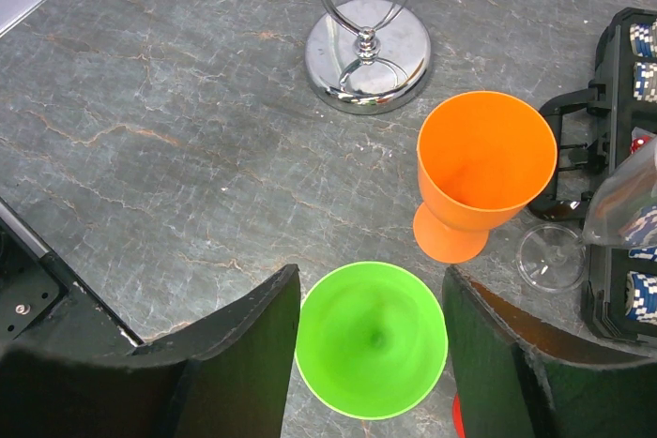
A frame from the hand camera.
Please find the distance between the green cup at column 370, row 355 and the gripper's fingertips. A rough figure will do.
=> About 17 cm straight-line.
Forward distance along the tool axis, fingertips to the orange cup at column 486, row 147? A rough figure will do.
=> 16 cm ahead.
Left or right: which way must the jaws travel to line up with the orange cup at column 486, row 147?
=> right
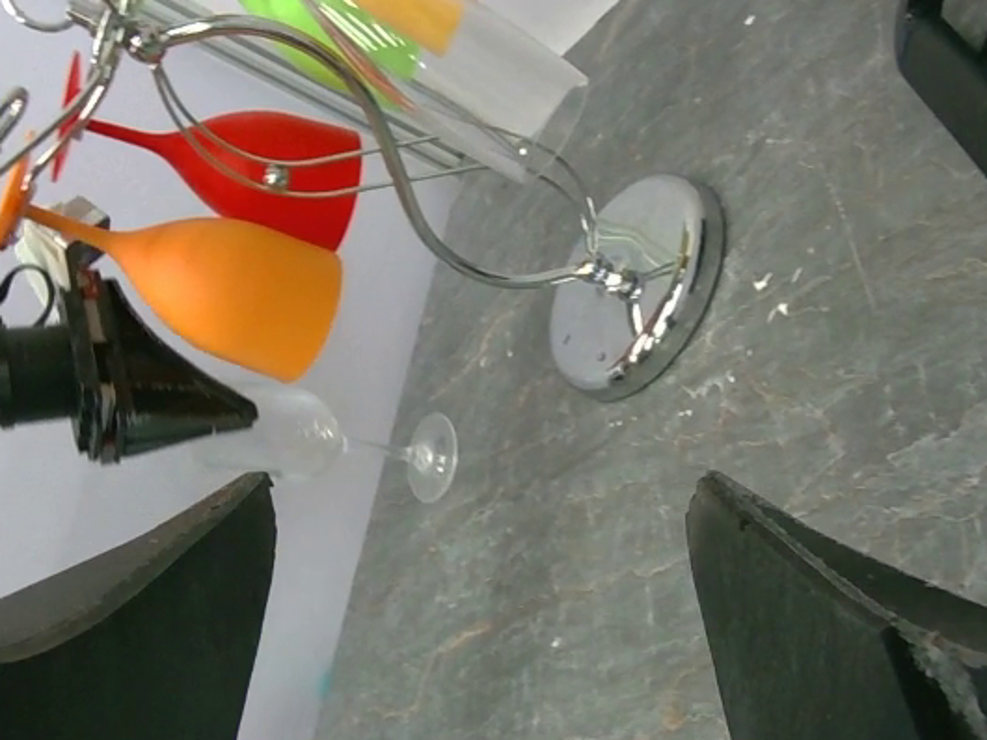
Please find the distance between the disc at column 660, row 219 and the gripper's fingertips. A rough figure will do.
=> About 36 cm straight-line.
